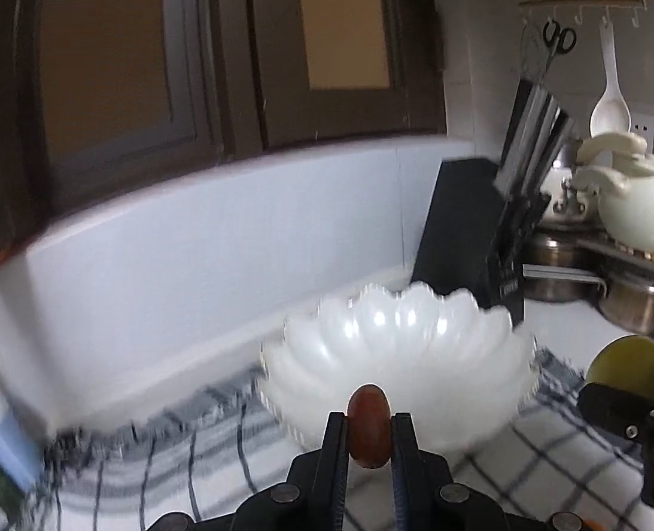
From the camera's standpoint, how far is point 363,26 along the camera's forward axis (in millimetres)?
529

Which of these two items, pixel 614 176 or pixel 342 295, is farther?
pixel 342 295

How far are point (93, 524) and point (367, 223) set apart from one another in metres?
0.520

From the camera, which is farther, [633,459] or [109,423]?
[109,423]

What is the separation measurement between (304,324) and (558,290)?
1.314 ft

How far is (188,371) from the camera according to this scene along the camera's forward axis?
422 millimetres

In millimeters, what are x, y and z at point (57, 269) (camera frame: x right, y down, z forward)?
(-298, -10, 328)

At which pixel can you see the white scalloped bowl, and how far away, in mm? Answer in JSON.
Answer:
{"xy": [397, 342], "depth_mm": 448}

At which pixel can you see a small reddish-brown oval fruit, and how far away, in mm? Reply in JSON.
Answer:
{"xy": [368, 426], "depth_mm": 110}

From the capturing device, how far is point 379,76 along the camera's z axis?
1.876 feet

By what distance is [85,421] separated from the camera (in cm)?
35.5

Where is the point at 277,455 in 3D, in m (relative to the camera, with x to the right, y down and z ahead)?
(-0.052, 0.184, 0.324)

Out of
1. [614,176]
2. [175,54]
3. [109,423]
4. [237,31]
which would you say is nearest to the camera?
[614,176]

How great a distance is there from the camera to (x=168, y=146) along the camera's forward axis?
1.620 ft

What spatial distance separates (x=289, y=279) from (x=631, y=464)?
46.0cm

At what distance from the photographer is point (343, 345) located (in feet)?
1.460

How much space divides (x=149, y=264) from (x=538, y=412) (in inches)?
17.97

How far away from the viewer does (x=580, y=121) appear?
46.2cm

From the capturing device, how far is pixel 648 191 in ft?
1.057
